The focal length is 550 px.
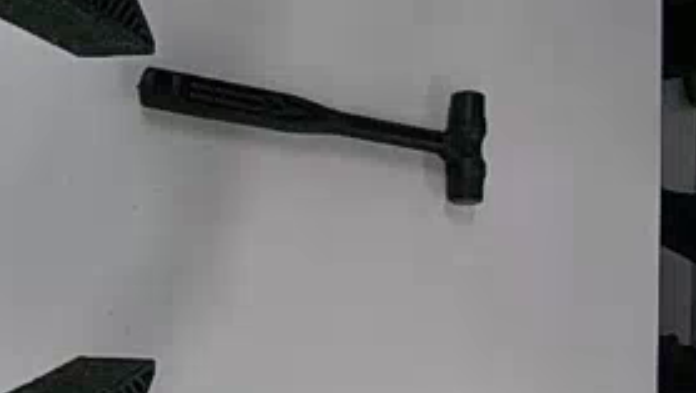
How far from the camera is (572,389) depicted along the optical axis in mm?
365

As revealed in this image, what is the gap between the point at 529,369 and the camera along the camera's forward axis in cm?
35.4

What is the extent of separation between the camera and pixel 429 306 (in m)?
0.33

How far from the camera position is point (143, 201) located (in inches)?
10.81

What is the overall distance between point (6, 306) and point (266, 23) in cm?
19.8

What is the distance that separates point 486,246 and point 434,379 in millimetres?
91

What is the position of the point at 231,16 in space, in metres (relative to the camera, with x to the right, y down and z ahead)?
(-0.066, -0.102, 0.307)

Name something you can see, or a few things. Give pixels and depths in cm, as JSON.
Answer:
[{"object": "hammer", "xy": [301, 116], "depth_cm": 29.8}]

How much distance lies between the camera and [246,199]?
29.6 centimetres

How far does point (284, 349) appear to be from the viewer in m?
0.29

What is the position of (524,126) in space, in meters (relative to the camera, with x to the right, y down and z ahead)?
(0.124, -0.049, 0.382)

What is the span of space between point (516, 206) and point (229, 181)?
19.5cm

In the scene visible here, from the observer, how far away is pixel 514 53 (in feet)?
1.27

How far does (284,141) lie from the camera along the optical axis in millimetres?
309

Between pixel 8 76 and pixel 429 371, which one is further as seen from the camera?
pixel 429 371

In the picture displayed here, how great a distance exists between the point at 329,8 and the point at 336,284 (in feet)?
0.55

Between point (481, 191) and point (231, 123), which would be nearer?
point (231, 123)

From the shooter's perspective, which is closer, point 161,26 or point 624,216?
point 161,26
